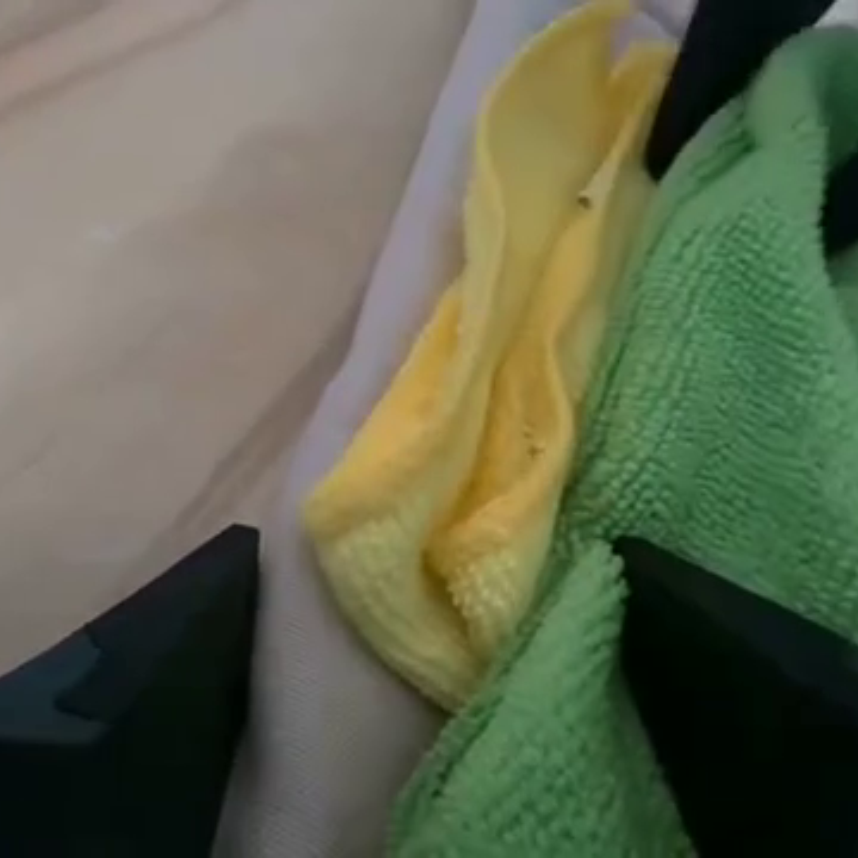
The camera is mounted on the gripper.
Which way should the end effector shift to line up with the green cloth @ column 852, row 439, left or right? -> right
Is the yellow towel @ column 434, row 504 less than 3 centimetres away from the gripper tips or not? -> Yes
